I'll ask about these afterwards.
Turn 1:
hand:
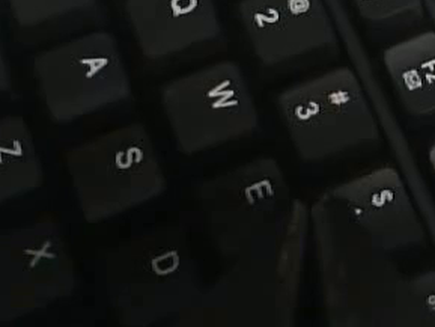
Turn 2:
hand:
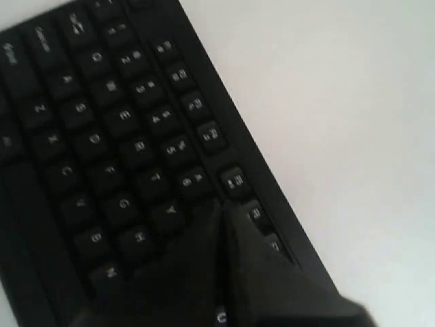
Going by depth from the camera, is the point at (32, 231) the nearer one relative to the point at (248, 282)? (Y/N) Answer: N
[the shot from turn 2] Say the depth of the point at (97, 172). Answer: 16.9 centimetres
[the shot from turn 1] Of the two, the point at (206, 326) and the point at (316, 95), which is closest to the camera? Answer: The point at (206, 326)
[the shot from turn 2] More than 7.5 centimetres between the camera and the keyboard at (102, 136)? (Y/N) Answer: Y
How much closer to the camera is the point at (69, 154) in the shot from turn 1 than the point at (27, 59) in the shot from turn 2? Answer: 4.7 centimetres
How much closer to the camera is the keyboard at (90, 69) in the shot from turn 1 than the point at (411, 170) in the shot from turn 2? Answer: 5.7 centimetres
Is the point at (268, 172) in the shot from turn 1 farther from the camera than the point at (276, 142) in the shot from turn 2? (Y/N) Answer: N
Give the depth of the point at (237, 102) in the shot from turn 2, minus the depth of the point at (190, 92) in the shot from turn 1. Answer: 6.3 centimetres
